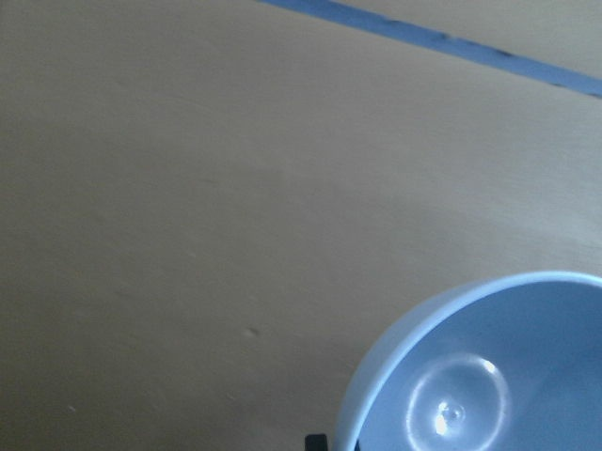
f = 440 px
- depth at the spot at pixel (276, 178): 0.21 m
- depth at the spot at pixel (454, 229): 0.22 m
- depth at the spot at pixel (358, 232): 0.22 m
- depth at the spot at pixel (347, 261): 0.21 m
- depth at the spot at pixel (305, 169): 0.21 m
